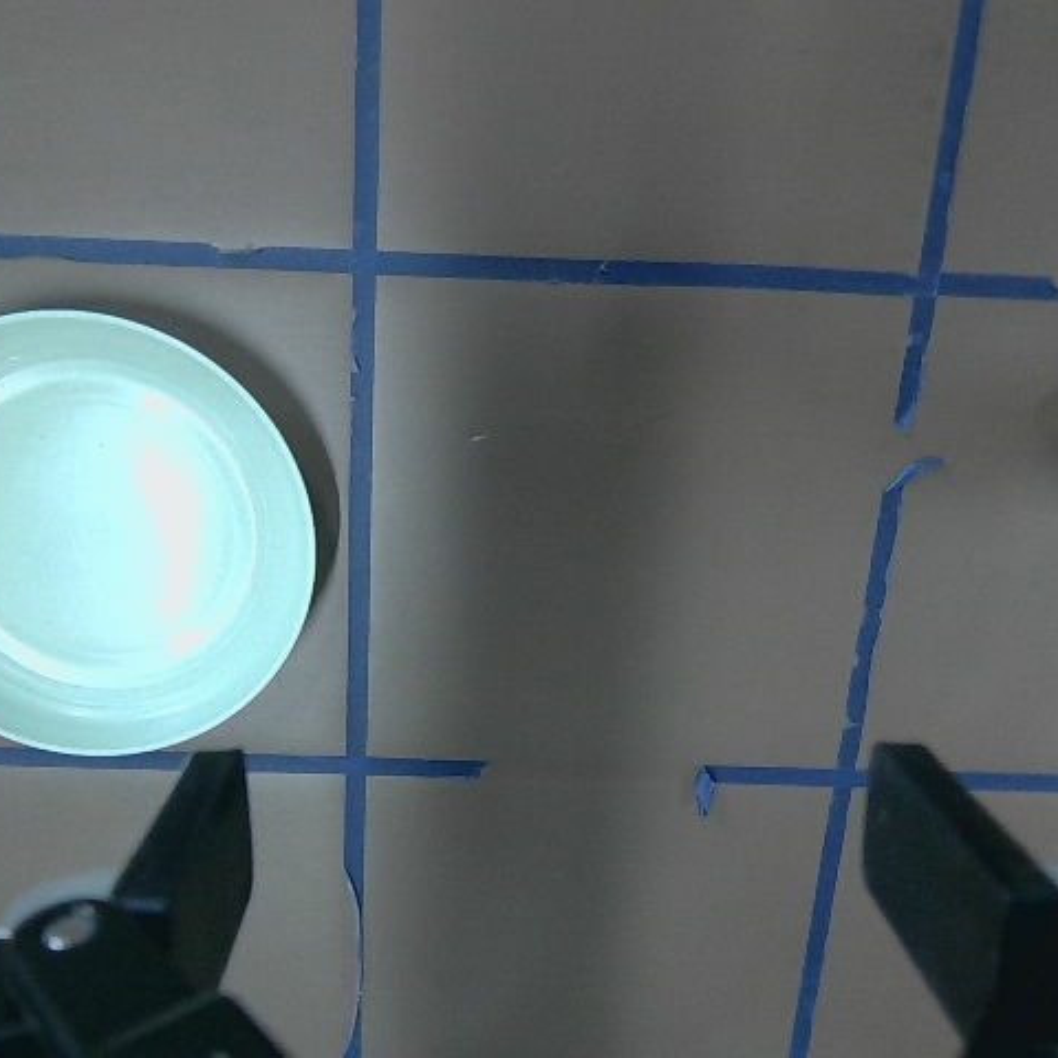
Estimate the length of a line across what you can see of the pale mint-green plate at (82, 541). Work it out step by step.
True size ≈ 19.8 cm
Edges: (79, 314), (79, 752)
Apparent size = 752 - 314 = 438 px
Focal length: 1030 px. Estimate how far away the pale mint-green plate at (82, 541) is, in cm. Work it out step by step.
Depth = focal length * true size / apparent size = 1030 * 19.8 / 438 = 46.6 cm
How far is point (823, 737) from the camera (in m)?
0.498
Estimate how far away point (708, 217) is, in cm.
42.7
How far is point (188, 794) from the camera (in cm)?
12.9
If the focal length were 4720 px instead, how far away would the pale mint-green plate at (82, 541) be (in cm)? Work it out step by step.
Depth = focal length * true size / apparent size = 4720 * 19.8 / 438 = 213.4 cm
